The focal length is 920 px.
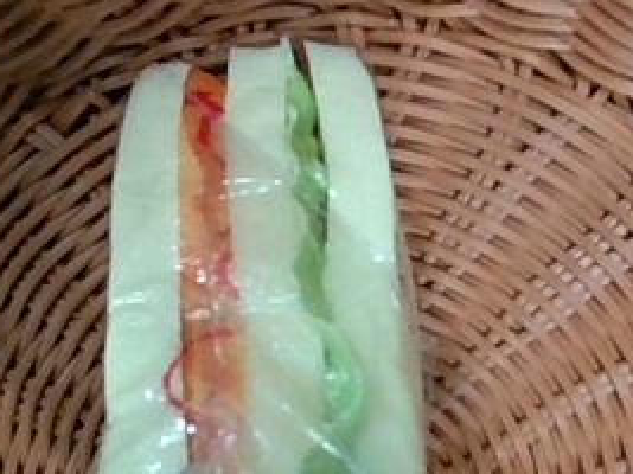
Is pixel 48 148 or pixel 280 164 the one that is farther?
pixel 48 148

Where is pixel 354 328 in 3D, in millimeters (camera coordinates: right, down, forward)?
(6, 14, 140)

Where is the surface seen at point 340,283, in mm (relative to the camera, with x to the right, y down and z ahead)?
(4, 7, 144)

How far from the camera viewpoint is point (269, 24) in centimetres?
19.5

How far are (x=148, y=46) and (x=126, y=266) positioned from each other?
0.07 metres

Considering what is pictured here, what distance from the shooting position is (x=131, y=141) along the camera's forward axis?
0.16 metres

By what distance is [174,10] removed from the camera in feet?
0.63

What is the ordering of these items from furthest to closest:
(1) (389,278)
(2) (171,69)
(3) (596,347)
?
(3) (596,347) → (2) (171,69) → (1) (389,278)

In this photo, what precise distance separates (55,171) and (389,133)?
0.245 feet

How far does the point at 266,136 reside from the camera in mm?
159

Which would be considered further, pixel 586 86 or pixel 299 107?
pixel 586 86

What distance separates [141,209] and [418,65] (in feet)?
0.23

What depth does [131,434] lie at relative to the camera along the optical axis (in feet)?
0.42

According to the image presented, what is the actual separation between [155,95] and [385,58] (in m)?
0.05

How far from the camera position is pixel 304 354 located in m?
0.14

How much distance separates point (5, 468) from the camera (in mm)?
220

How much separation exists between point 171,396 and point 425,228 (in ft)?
0.27

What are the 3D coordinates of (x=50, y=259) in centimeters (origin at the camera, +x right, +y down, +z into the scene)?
(-5.9, 0.5, 21.2)

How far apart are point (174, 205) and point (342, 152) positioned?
31 millimetres

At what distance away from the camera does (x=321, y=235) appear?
149 millimetres

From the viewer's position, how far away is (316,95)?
168 mm

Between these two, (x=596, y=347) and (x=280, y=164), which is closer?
(x=280, y=164)

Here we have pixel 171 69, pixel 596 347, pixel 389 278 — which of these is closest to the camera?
pixel 389 278
